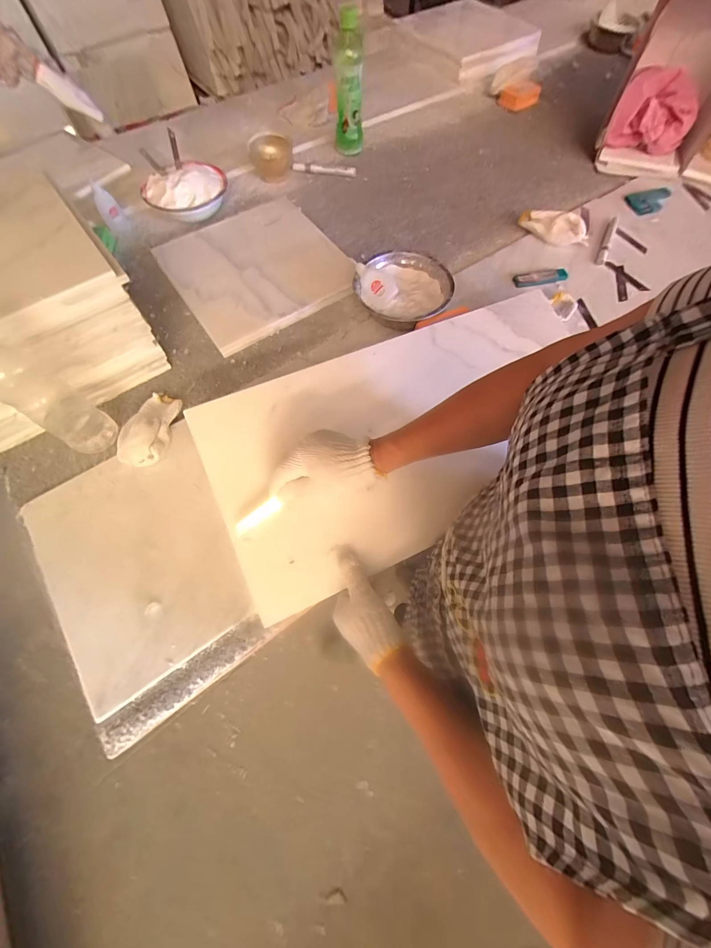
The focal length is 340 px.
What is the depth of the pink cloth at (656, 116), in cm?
71.0
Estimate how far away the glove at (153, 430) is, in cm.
48.8
